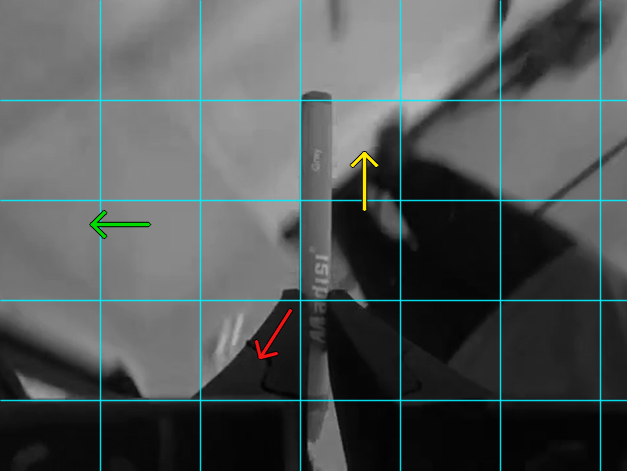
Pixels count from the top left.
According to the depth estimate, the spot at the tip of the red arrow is 7 cm from the camera.
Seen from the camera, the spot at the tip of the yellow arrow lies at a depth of 36 cm.
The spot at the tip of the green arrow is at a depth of 27 cm.
